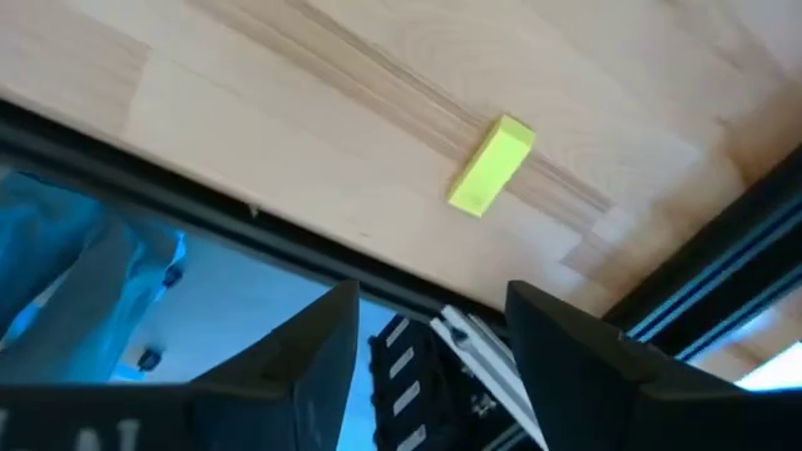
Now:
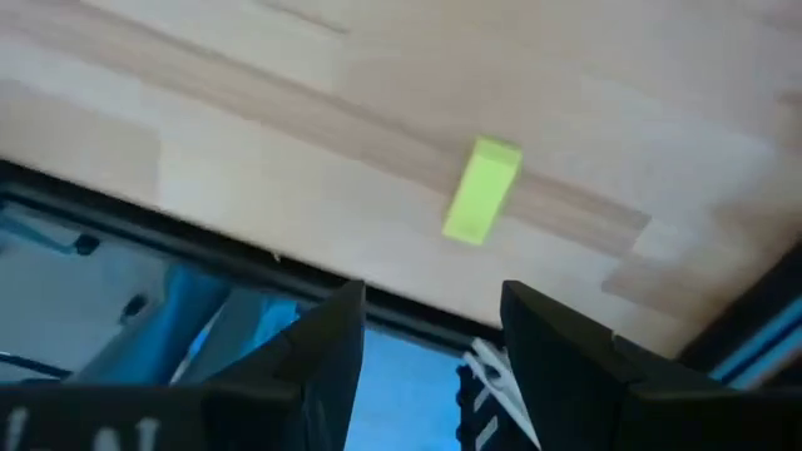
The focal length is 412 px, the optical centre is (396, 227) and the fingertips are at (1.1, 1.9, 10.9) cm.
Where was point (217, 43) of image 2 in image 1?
out of view
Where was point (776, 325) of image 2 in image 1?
[678, 294]
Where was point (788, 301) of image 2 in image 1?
[691, 277]
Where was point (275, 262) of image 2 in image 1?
[250, 215]
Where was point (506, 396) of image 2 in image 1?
[474, 358]
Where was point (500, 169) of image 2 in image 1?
[517, 146]
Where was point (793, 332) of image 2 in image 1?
[689, 298]
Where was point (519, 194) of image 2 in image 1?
[522, 172]
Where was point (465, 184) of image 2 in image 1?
[482, 156]
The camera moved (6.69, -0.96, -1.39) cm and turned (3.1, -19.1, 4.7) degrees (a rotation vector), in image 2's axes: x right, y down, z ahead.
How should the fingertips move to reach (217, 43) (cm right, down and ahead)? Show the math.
In image 1: out of view, so can't triangulate
Depth ≈ 17.0 cm
Right of the camera ≈ -7.5 cm
Down from the camera ≈ -7.7 cm
Offset = (right, down, depth) − fingertips = (-7.5, -7.7, 17.0) − (1.1, 1.9, 10.9) = (-8.6, -9.6, 6.1) cm
Would closing now pinch that exact spot? no
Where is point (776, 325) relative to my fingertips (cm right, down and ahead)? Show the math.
In image 1: (678, 294)
Lens distortion: small
With the camera's turn undone = (678, 294) rotated by (-3.1, 19.1, -4.7) degrees = (967, 308)
Disparity in x = 967 − 776 = 191 px
Pixels from centre = 967 − 396 = 571 px
Depth = (focal length × move right − pixels from centre × move ahead) ÷ disparity = (412 × 6.69 − 571 × (-1.39)) ÷ 191 = (2756.28 − (-793.69)) ÷ 191 = 3549.97 ÷ 191 = 18.6 cm
Right of the camera ≈ 17.4 cm
Down from the camera ≈ 4.5 cm
Offset = (right, down, depth) − fingertips = (17.4, 4.5, 18.6) − (1.1, 1.9, 10.9) = (16.3, 2.6, 7.7) cm
Would closing now pinch that exact spot? no
